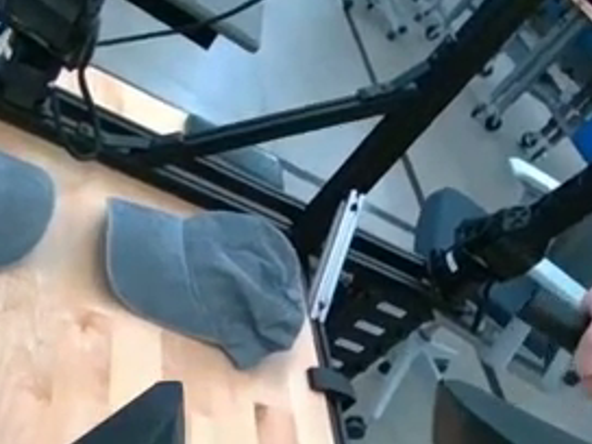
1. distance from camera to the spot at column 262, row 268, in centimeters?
69.0cm.
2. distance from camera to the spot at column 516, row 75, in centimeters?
506.0cm.
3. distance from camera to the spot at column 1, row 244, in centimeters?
54.1cm.
